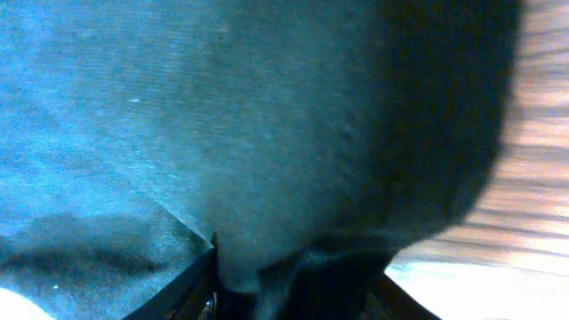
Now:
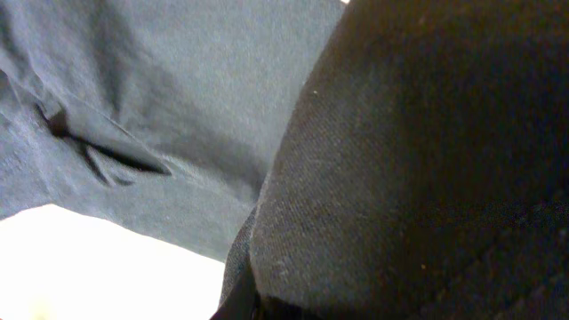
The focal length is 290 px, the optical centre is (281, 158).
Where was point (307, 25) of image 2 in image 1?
out of view
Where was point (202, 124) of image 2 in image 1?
out of view
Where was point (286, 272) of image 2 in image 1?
moved
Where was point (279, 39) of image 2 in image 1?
out of view
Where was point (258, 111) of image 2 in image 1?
out of view
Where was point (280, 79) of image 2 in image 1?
out of view
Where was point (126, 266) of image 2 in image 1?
out of view
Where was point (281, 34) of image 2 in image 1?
out of view
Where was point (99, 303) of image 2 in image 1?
out of view
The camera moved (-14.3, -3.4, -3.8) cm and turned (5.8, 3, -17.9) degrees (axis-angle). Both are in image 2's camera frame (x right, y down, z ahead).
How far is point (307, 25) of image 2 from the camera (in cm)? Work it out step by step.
Match in image 1: out of view, so can't triangulate
Depth ≈ 14.0 cm
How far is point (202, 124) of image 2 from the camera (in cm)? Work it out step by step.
Match in image 1: out of view, so can't triangulate
Depth ≈ 17.3 cm
